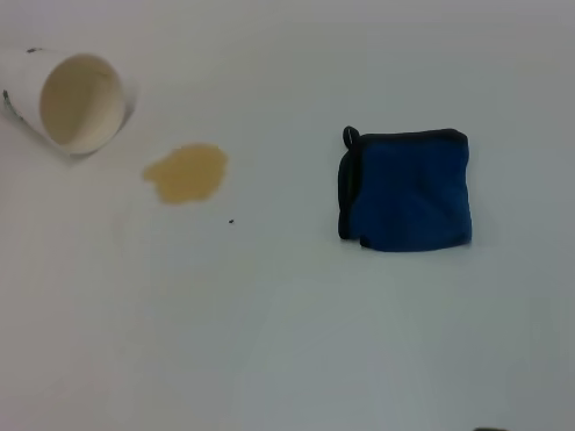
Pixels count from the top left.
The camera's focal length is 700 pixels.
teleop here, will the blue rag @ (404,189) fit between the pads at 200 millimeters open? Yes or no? Yes.
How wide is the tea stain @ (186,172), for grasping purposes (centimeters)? 6.9 centimeters.
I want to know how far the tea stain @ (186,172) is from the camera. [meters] 0.641 meters.
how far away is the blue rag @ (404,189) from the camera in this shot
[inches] 23.4 inches.
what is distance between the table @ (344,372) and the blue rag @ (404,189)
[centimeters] 16.8 centimeters.
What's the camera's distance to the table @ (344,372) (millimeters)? 527 millimeters.
